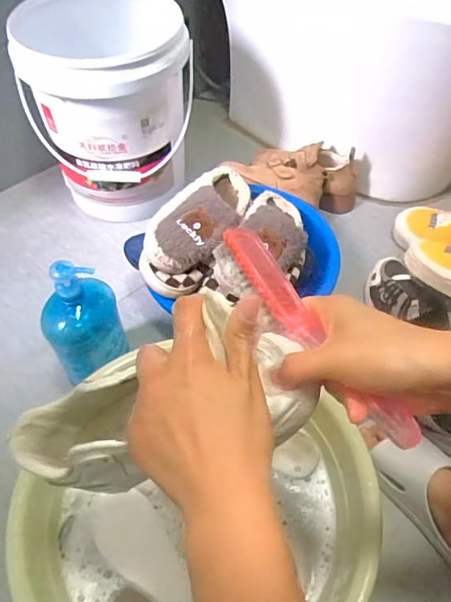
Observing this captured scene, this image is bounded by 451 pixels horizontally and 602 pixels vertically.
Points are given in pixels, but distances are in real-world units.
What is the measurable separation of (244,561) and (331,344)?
13.4 centimetres

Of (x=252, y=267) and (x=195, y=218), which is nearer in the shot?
(x=252, y=267)

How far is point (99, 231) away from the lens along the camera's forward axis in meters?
0.986

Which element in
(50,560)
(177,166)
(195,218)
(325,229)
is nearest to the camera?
(50,560)

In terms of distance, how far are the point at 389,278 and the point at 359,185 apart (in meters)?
0.286

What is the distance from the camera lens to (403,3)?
39.87 inches

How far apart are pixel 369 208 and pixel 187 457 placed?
87.7cm

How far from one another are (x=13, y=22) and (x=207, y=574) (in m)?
0.872

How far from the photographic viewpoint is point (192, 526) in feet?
0.789

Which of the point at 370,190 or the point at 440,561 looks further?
the point at 370,190

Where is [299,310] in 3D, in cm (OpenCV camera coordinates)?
(5.3, 0.7, 34.3)

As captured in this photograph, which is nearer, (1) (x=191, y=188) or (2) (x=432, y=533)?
(2) (x=432, y=533)

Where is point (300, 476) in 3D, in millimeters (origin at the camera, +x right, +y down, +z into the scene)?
(97, 226, 617)

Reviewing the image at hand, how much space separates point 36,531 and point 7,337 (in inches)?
15.35

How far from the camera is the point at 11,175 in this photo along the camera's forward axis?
103.9cm

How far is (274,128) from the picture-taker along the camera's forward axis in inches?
47.17

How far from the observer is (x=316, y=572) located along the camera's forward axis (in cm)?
55.2

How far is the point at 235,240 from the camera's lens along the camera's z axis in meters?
0.344

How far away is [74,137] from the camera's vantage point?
0.854 m

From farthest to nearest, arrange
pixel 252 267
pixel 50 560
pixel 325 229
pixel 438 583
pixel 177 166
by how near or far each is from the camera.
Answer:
pixel 177 166 → pixel 325 229 → pixel 438 583 → pixel 50 560 → pixel 252 267

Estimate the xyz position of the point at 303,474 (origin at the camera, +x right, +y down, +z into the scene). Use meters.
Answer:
(0.101, 0.225, 0.618)

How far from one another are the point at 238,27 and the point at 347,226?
1.591 ft

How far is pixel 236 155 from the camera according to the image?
1194 mm
